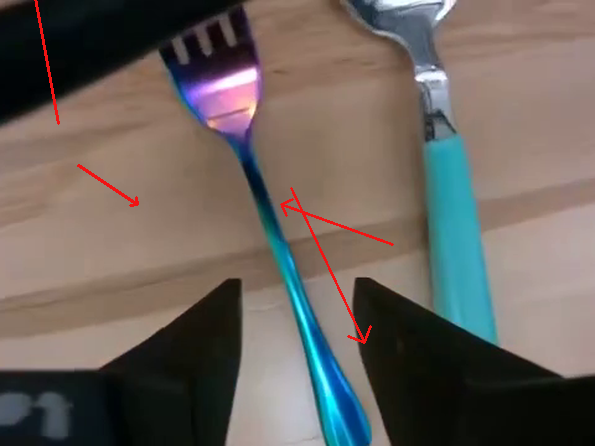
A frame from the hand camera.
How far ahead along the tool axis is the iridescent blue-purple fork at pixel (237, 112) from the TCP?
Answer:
0.5 inches.
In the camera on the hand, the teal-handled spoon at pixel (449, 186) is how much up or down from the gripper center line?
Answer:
Up by 1.1 inches.
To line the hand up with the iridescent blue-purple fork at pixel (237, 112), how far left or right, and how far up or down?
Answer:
Left by 0.7 inches, up by 1.9 inches.
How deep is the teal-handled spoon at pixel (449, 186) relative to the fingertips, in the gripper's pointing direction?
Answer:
0.7 inches.
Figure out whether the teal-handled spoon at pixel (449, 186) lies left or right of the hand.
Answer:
Right.
